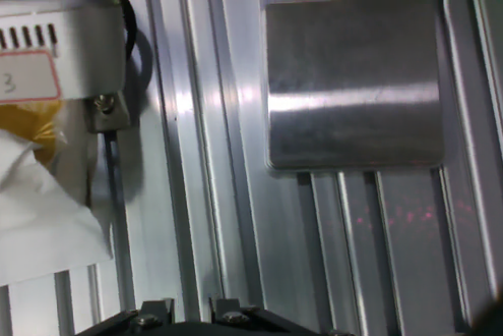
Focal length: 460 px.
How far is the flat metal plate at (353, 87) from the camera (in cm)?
26.0
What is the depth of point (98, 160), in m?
0.292
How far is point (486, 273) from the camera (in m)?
0.270
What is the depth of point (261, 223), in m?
0.282
